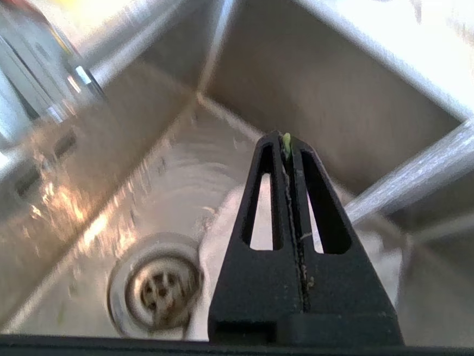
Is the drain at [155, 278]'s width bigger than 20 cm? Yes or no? No.
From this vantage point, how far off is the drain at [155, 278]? 41.4 cm.
